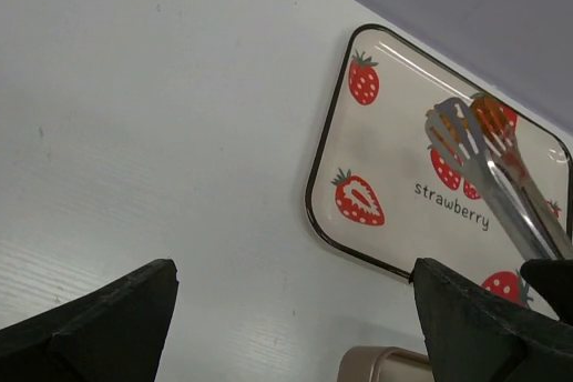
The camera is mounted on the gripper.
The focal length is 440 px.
Q: If the gripper were to line up with the tray seen at (x=417, y=212), would it shift left or right? Tell me briefly.
A: Easy: right.
